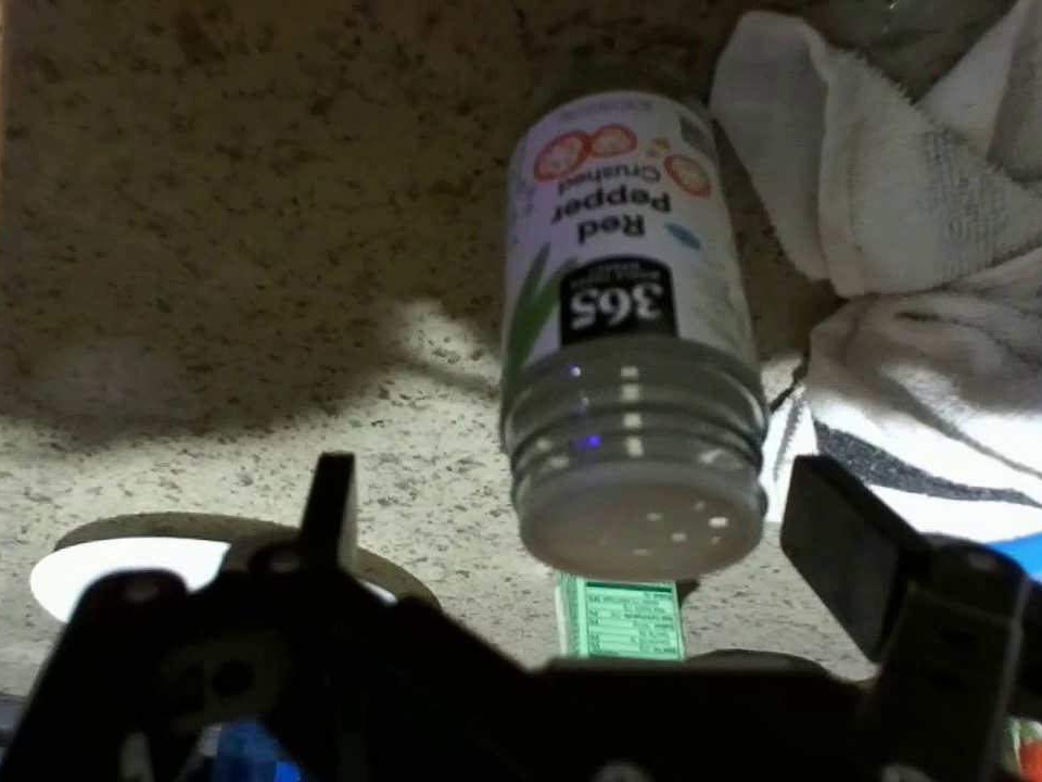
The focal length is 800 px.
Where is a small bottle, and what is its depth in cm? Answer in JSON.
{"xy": [636, 414], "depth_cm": 12.6}
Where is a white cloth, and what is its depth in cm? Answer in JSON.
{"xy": [936, 197], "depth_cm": 18.1}
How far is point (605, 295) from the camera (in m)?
0.136
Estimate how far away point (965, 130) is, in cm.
17.3
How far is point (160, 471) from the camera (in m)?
0.354
